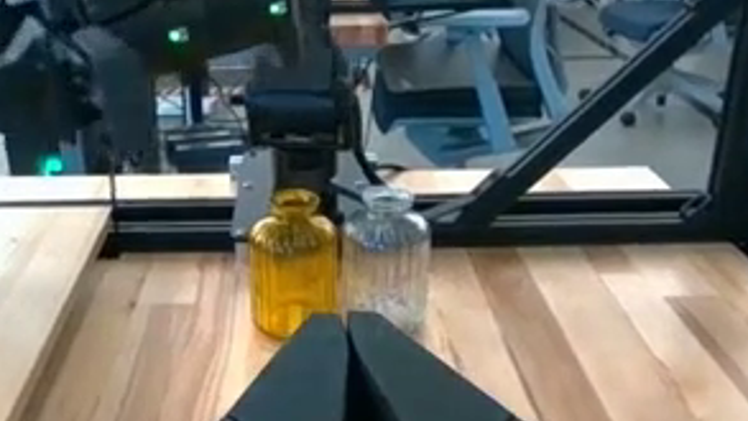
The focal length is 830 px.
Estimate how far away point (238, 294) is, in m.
0.646
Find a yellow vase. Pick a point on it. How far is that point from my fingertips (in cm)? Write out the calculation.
Where the fingertips would meet: pixel (352, 353), depth ≈ 11.0 cm
Yellow vase: pixel (289, 238), depth ≈ 57.1 cm
Forward = object depth − fingertip depth = 57.1 − 11.0 = 46.1 cm
Right of the fingertips ≈ -0.1 cm
Down from the fingertips ≈ 0.1 cm
Distance = √(forward² + right² + down²) = √(46.1² + (-0.1)² + 0.1²) = 46.1 cm
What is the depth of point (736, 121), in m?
0.660
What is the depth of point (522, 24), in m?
1.919
